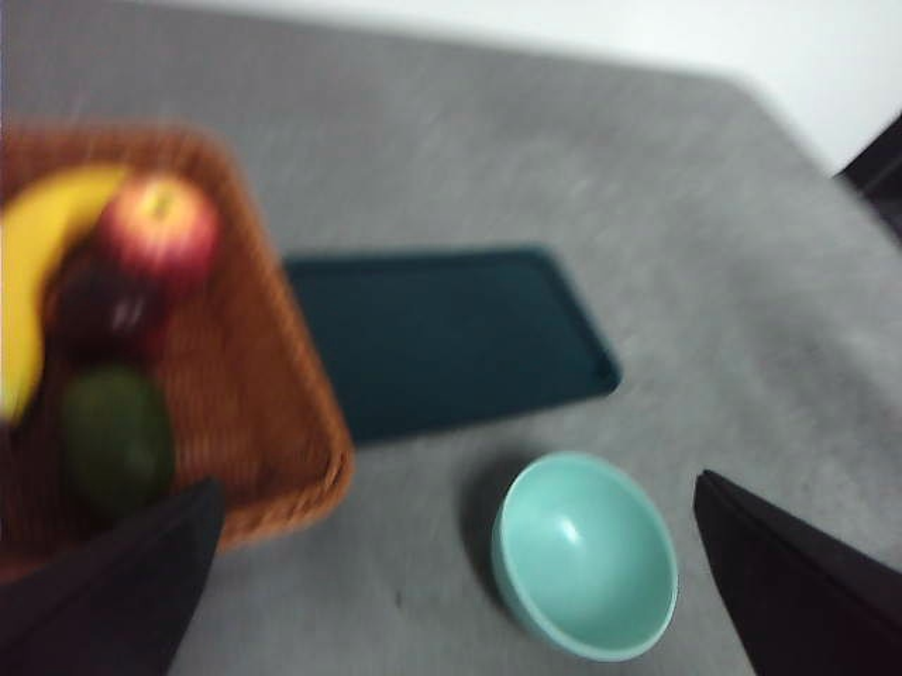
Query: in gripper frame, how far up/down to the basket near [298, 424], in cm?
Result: 10.4 cm down
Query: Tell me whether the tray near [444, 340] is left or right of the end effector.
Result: Left
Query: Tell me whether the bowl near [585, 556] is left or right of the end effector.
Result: Right
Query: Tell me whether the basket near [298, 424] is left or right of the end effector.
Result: Left
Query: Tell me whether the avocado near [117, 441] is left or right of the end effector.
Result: Left
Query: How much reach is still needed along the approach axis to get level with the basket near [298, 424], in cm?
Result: About 22.2 cm
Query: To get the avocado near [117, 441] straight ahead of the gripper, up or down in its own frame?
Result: Down
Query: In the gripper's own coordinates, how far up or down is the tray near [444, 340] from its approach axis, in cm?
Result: 10.4 cm down
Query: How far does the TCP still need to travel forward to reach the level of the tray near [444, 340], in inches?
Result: About 14.2 in
